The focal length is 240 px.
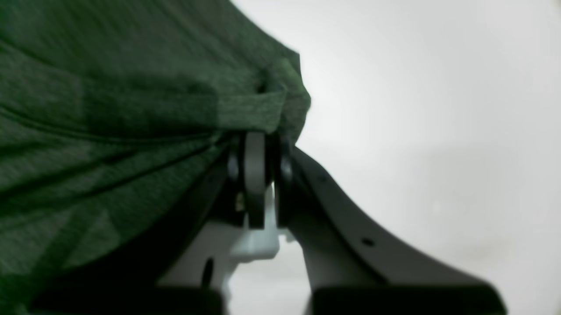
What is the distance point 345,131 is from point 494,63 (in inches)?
4.04

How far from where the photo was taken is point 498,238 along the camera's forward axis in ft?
0.564

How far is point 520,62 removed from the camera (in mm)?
146

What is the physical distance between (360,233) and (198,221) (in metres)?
0.042

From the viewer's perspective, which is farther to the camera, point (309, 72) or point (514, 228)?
point (514, 228)

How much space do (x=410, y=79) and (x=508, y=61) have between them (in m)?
0.067

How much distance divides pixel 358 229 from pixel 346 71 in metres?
0.094

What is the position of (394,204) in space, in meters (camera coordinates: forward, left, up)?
(0.150, -0.071, -0.030)

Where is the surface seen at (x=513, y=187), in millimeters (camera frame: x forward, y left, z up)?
(164, -161, -21)

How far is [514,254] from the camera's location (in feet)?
0.587

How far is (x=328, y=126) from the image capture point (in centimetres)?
13.3

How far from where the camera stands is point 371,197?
0.146 m

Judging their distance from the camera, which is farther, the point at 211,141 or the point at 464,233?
the point at 464,233

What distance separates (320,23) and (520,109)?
14.2 cm

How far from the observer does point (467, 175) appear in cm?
15.5

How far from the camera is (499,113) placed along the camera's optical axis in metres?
0.150

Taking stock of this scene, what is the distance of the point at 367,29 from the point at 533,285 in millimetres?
243

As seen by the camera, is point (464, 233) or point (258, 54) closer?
point (258, 54)

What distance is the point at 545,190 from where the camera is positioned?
169mm

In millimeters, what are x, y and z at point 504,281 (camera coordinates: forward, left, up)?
(183, -174, -96)

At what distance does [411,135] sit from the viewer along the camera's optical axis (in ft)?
0.467
